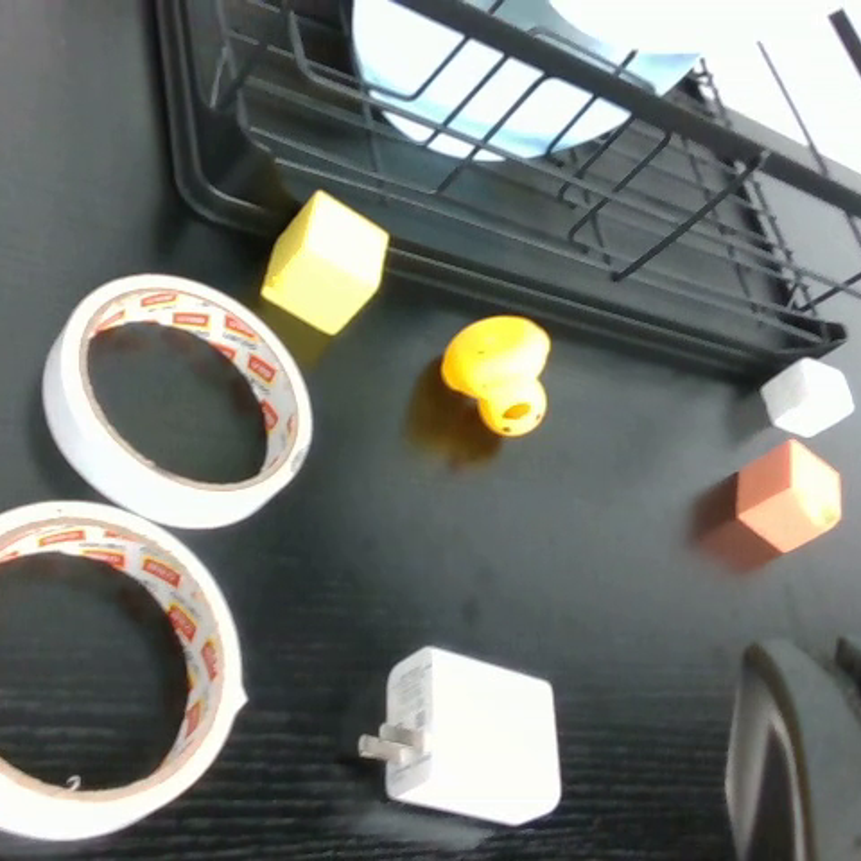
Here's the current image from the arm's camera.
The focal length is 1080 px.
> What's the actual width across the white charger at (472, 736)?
about 6.2 cm
